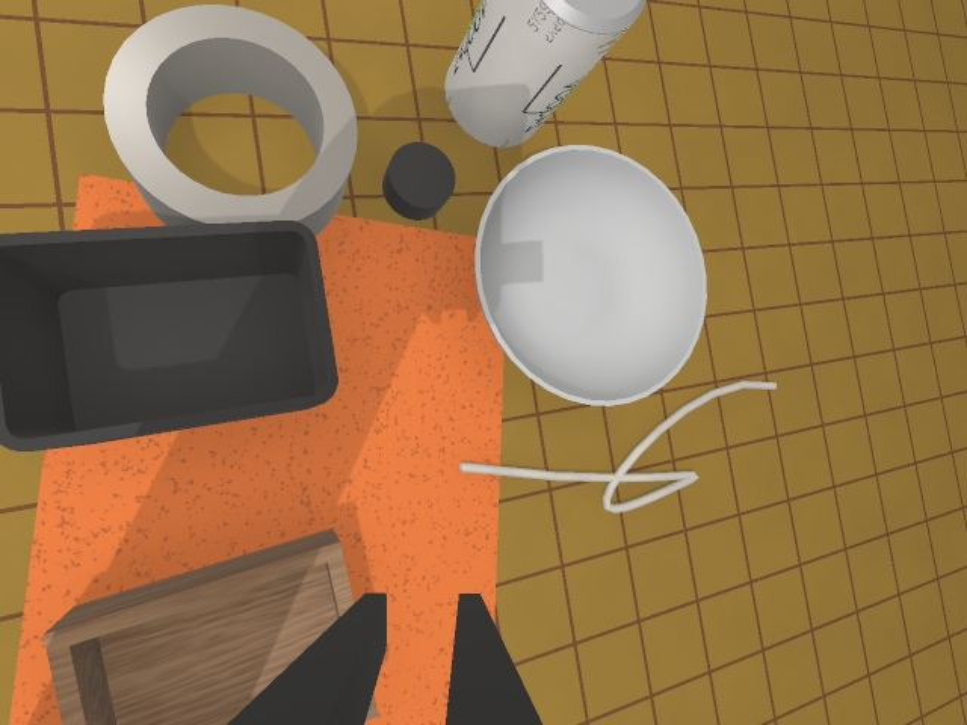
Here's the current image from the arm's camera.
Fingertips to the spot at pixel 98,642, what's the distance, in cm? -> Roughly 25 cm.
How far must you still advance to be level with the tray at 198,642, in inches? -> 7 in forward.
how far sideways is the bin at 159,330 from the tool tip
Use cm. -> Estimate: 15 cm left.
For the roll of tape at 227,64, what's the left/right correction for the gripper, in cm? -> That's 12 cm left.
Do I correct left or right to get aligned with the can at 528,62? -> Confirmed: right.
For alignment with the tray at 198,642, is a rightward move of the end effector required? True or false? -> False
